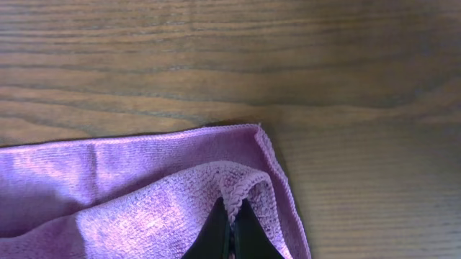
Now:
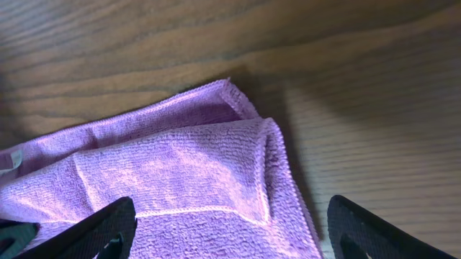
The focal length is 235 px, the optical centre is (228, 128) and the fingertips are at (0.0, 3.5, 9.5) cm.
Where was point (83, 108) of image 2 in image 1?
[88, 121]
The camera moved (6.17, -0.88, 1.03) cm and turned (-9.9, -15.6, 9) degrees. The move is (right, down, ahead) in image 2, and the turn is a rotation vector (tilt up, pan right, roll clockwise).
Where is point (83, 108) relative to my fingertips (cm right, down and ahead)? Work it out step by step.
Same point in image 1: (88, 121)
Lens distortion: small
Without the rotation = (88, 121) rotated by (9.9, 15.6, -9) degrees = (161, 98)
Shift in x = 161 - 83 = 78 px
Pixels from centre = 161 - 228 = -67 px
Depth = (focal length * move right - pixels from centre * move ahead) / shift = (235 * 6.17 - (-67) * 1.03) / 78 = (1449.95 - (-69.01)) / 78 = 1518.96 / 78 = 19.5 cm
Right of the camera ≈ -12.2 cm
Down from the camera ≈ -1.7 cm
From the fingertips = (right, down, depth) - fingertips = (-12.2, -1.7, 19.5) - (0.0, 3.5, 9.5) = (-12.2, -5.2, 10.0) cm
Between the fingers? no
